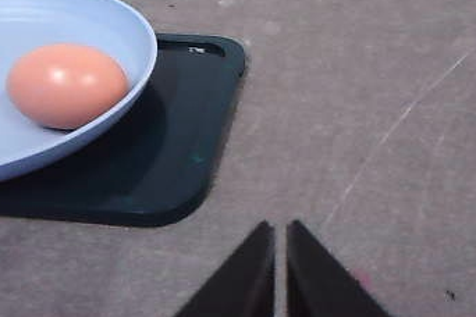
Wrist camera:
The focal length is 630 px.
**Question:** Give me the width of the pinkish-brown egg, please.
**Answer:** 49 mm

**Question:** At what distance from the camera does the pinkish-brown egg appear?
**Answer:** 303 mm

